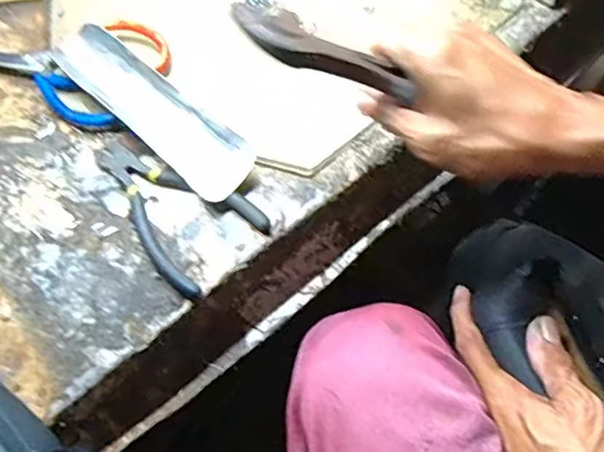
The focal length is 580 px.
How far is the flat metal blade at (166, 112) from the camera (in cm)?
44.7
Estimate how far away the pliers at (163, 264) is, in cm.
42.3
